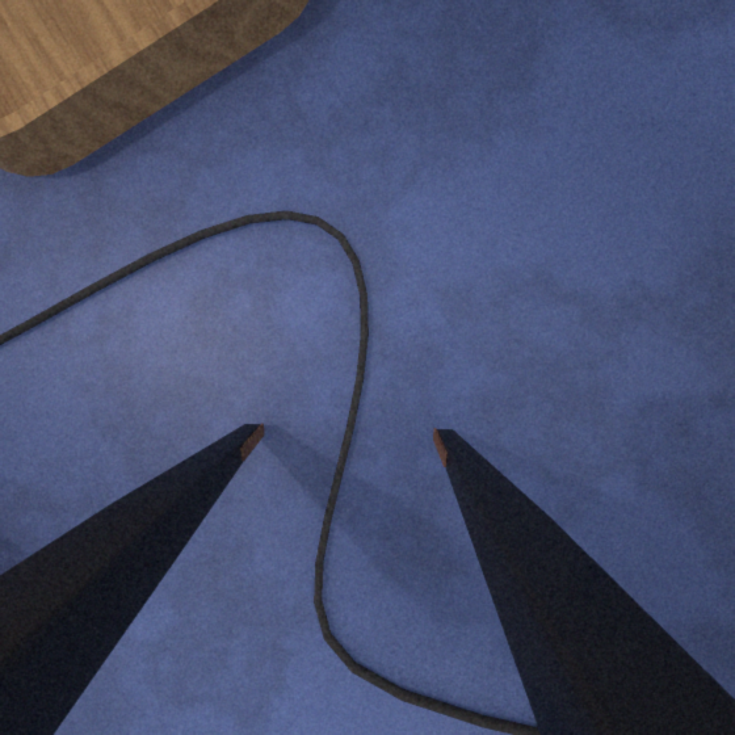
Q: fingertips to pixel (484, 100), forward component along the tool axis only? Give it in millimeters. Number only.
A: 41
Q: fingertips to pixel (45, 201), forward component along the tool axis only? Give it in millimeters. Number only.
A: 33
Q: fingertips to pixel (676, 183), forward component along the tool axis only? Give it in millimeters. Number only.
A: 29
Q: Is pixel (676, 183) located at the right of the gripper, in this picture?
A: Yes.
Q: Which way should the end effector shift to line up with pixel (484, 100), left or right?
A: right
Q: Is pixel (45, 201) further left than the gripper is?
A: Yes.
